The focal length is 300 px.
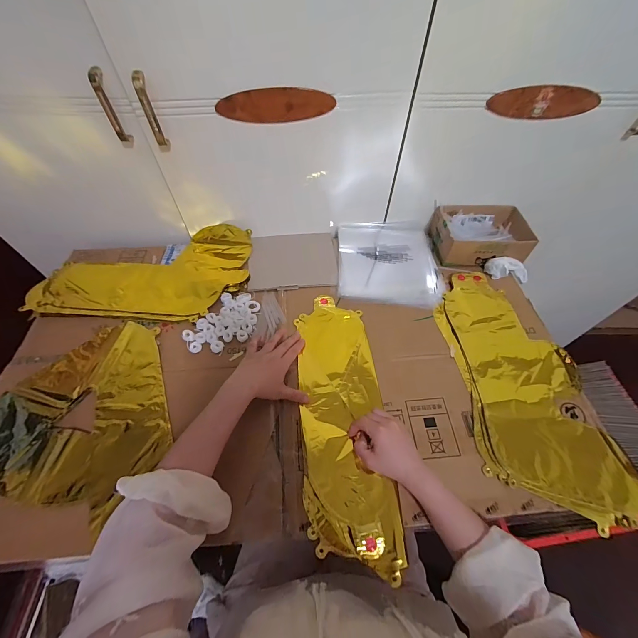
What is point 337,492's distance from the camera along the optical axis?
1.403 ft

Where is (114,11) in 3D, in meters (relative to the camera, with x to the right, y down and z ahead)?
(-0.288, -0.431, 0.422)

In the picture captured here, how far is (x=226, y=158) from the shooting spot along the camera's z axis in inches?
23.58

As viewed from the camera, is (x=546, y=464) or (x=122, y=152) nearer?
(x=546, y=464)

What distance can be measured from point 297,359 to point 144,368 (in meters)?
0.26

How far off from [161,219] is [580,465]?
898 mm

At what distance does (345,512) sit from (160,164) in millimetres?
675

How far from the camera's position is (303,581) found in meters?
0.38

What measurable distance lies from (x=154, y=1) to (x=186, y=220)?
1.107 feet

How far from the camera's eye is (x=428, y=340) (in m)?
0.57

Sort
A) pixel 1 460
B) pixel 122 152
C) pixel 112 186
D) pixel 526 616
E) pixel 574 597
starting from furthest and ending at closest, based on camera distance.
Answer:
pixel 574 597, pixel 112 186, pixel 122 152, pixel 1 460, pixel 526 616

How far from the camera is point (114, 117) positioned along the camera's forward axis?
0.49m

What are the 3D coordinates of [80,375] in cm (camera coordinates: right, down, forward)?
(-40.1, 9.6, 50.7)

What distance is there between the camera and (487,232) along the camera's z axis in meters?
0.71

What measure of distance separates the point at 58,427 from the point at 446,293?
2.355 feet

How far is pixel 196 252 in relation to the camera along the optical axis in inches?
27.21

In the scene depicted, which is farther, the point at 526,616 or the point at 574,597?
the point at 574,597

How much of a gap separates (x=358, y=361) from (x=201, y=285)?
1.161 ft

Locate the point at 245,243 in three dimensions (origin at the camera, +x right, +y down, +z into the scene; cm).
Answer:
(-17.1, -17.5, 69.5)

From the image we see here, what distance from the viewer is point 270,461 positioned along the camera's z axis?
452 millimetres

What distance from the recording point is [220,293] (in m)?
0.60

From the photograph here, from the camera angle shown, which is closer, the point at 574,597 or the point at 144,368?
the point at 144,368

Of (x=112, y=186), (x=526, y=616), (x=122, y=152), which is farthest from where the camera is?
(x=112, y=186)
